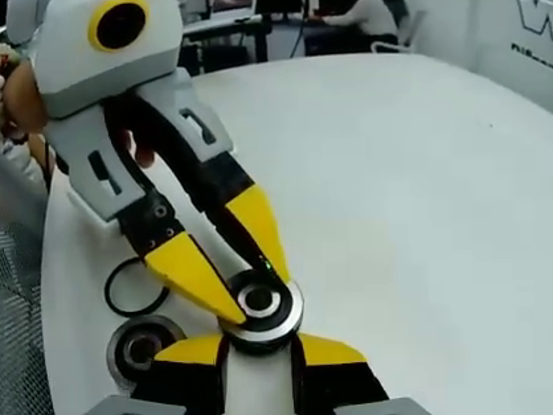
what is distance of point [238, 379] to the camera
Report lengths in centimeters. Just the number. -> 11.2
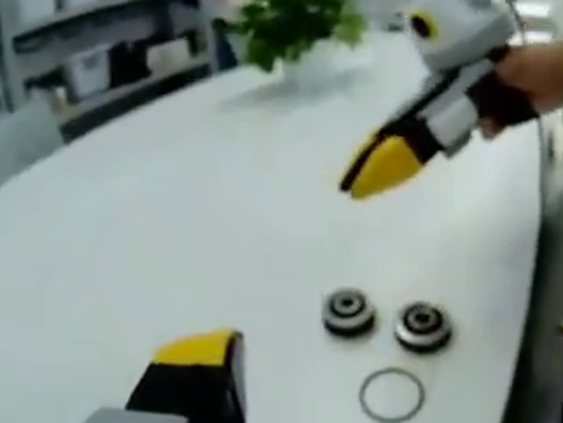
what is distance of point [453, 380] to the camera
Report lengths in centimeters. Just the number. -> 22.3
